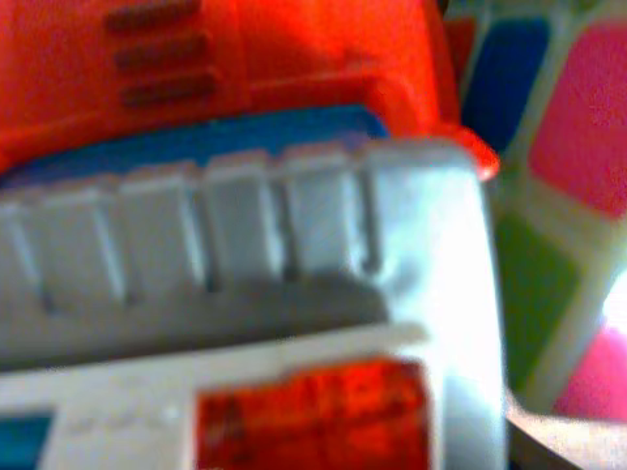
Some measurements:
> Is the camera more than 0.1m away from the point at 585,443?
yes
